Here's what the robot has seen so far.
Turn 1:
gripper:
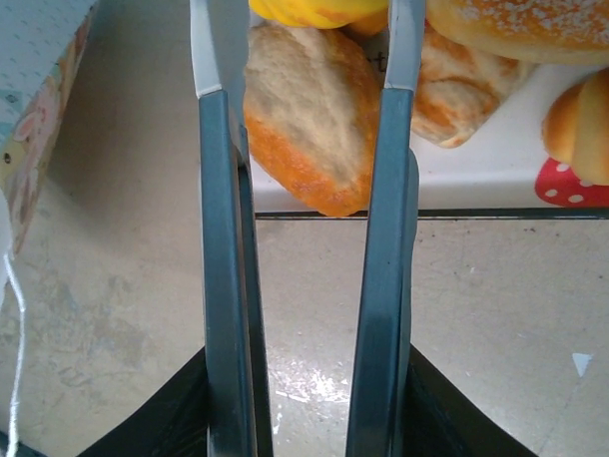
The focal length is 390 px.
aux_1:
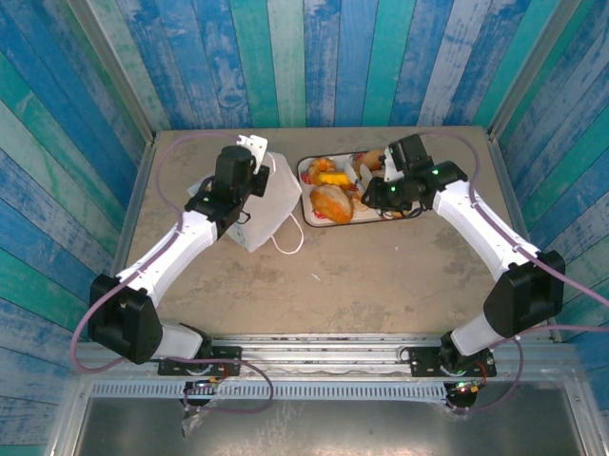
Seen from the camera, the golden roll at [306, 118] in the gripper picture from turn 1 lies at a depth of 21.7 centimeters.
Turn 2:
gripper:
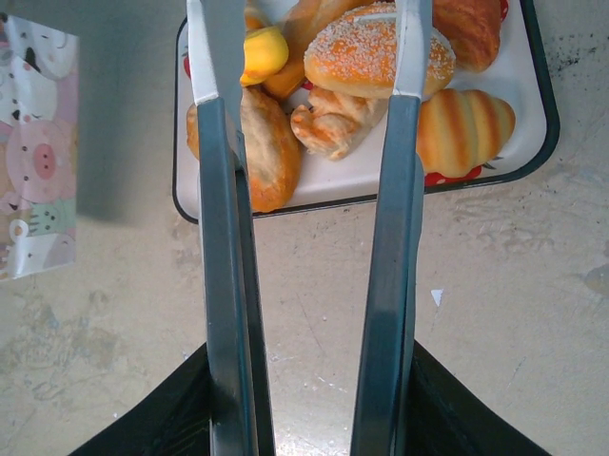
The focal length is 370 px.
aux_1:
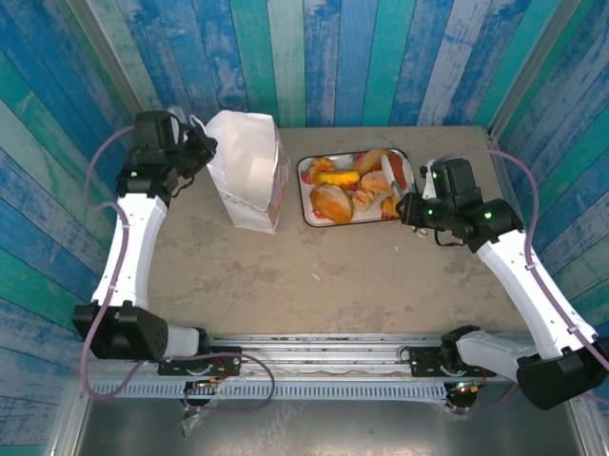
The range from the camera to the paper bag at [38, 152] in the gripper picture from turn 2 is 31.5 centimeters.
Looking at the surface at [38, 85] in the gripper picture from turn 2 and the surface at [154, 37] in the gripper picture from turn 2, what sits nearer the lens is the surface at [38, 85] in the gripper picture from turn 2.
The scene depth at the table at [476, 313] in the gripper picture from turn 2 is 29.1 centimeters.
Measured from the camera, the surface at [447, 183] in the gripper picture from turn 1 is 24.6 centimeters away.
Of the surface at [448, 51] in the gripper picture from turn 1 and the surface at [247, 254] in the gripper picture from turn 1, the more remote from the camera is the surface at [448, 51] in the gripper picture from turn 1.
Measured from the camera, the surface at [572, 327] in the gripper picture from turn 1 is 22.4 centimeters away.
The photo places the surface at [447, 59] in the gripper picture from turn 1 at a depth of 20.3 centimeters.
